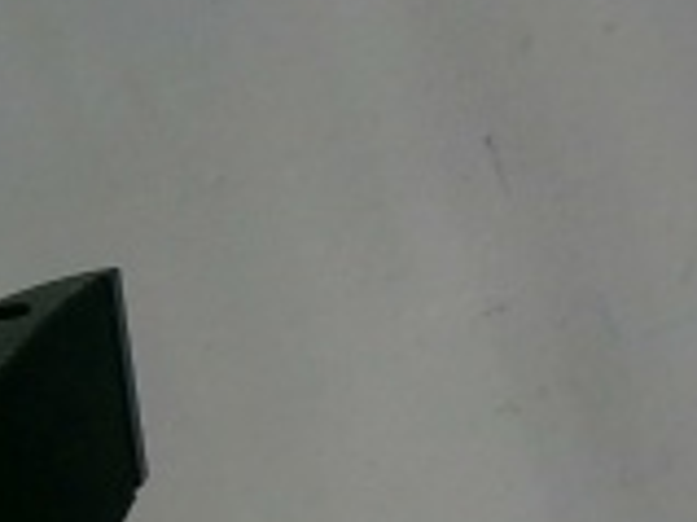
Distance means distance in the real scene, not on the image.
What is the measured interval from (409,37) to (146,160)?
74mm

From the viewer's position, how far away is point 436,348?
25.2cm

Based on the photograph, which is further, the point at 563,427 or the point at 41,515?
the point at 563,427

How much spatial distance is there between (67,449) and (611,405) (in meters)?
0.187

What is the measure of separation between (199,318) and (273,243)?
1.11 inches

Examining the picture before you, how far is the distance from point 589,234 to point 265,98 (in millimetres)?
90

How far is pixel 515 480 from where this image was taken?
0.254 meters

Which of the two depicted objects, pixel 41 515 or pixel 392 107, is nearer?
pixel 41 515

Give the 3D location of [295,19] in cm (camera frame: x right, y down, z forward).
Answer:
(-1.2, -6.1, 24.4)

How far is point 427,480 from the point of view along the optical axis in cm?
25.7

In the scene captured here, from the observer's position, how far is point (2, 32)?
0.253 metres

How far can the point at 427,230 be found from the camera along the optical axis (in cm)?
24.7

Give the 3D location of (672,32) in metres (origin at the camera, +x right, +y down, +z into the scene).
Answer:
(0.083, -0.058, 0.233)

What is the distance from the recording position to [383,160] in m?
0.246

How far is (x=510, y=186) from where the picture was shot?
0.243 m

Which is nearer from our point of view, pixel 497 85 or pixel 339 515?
pixel 497 85

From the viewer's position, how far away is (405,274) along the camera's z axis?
0.819 ft

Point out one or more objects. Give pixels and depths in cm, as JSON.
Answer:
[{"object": "white table sheet", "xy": [488, 50], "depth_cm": 23.9}]
